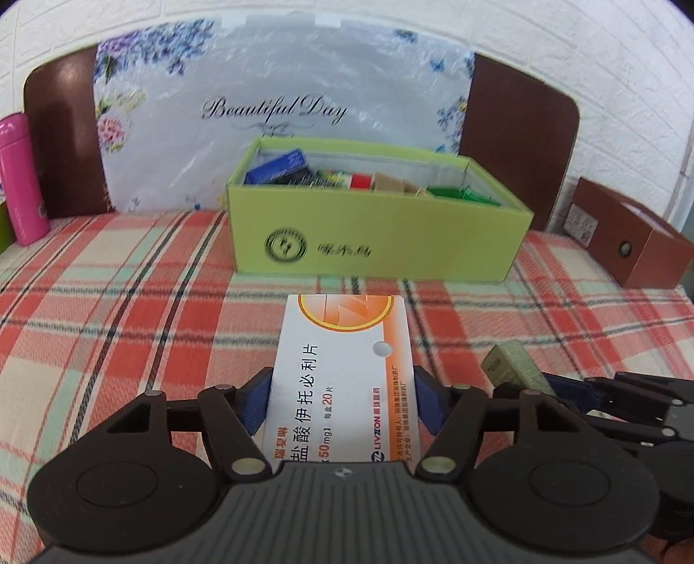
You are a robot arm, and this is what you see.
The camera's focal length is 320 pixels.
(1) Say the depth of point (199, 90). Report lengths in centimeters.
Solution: 29.4
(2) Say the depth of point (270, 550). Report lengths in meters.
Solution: 0.037
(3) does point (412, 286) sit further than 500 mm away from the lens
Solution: no
